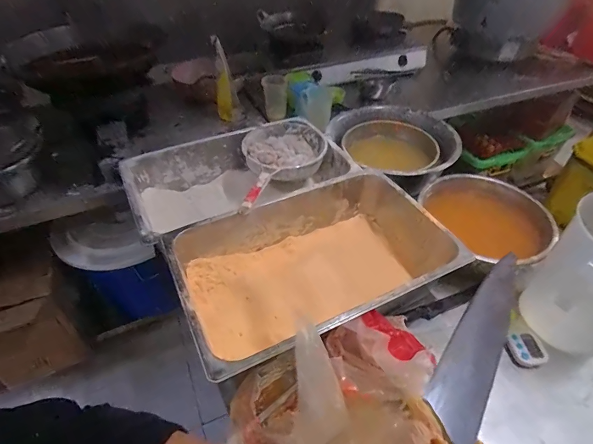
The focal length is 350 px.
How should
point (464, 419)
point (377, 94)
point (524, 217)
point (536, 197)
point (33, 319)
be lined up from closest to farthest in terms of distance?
point (464, 419) → point (524, 217) → point (33, 319) → point (377, 94) → point (536, 197)

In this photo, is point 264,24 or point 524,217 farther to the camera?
point 264,24

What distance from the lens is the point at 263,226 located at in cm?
78.5

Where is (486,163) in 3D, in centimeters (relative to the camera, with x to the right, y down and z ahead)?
(96.8, -29.5, 178.8)

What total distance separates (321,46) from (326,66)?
18.8cm

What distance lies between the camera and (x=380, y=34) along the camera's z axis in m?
1.483

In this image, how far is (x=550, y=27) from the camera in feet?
4.869

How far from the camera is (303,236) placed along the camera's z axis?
0.868 m

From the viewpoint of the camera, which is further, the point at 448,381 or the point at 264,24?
the point at 264,24

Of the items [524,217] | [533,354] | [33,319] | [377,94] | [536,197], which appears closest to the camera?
[533,354]

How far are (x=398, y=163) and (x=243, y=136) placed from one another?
0.565m

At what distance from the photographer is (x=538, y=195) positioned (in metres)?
2.031

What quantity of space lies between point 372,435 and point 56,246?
1.162 meters

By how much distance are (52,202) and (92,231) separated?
8.47 inches

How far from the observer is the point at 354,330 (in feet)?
1.877

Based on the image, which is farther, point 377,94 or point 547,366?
point 377,94

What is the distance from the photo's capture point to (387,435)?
0.280 metres

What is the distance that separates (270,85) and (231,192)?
43.6 centimetres

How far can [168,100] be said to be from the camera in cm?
119.2

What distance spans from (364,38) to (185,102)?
815mm

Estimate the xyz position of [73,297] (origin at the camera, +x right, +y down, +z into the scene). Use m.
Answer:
(-0.719, 0.244, 1.134)

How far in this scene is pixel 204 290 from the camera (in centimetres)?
72.4

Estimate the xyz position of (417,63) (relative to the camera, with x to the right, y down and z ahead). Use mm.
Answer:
(514, -674, 1493)
